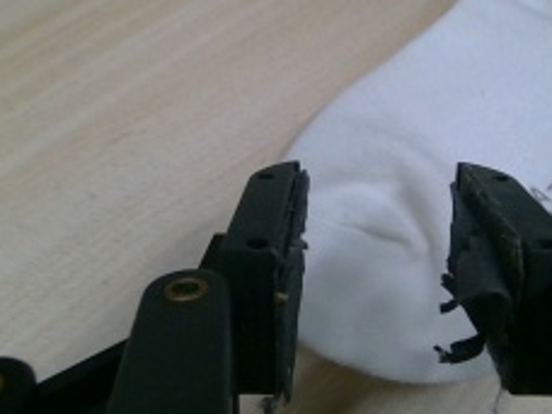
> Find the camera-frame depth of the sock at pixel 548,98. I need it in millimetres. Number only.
153
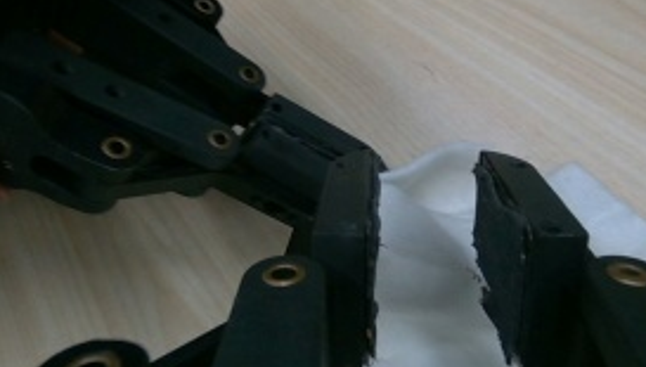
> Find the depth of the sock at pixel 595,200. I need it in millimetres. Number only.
134
